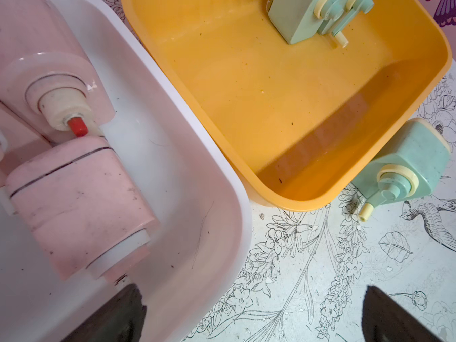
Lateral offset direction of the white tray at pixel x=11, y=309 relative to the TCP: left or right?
That's left.

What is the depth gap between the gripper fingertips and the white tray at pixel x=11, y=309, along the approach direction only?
Around 3.8 cm to go.

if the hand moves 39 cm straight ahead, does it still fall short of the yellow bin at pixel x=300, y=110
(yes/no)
no

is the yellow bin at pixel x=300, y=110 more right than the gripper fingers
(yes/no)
yes

